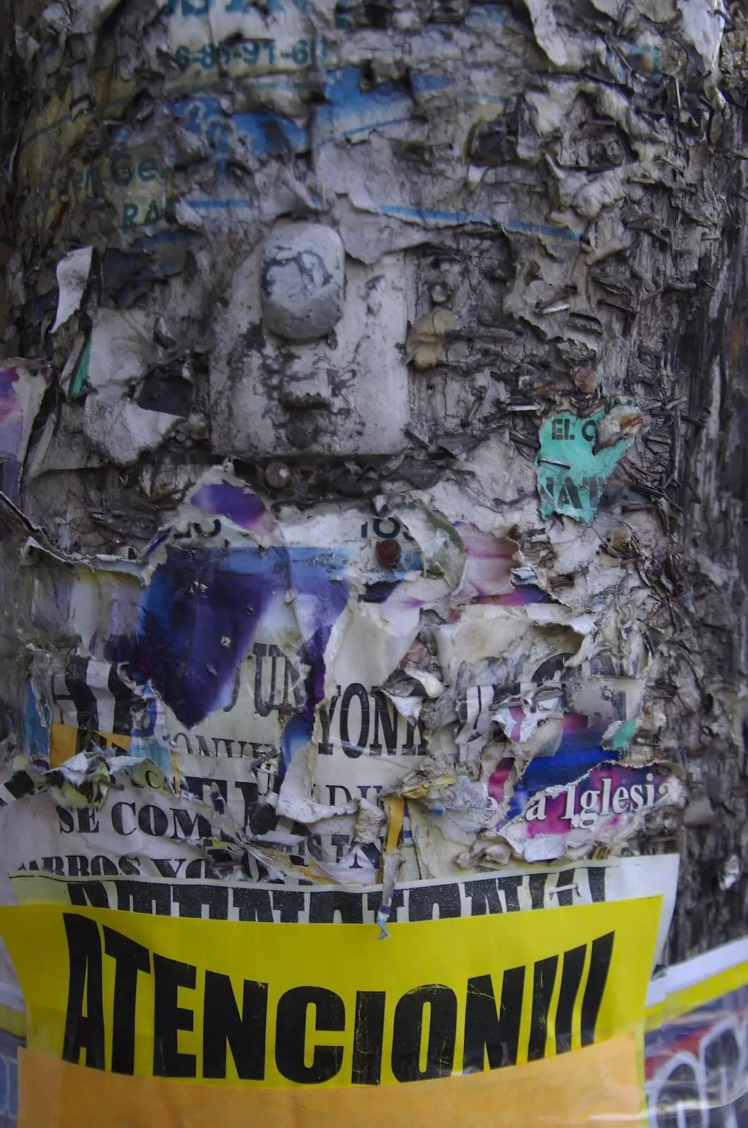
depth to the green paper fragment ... 19.6 inches
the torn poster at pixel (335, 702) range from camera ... 19.1 inches
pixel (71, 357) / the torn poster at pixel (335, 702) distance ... 6.1 inches
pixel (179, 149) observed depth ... 19.3 inches
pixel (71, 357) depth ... 20.4 inches
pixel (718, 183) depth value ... 20.6 inches
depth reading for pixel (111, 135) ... 19.8 inches
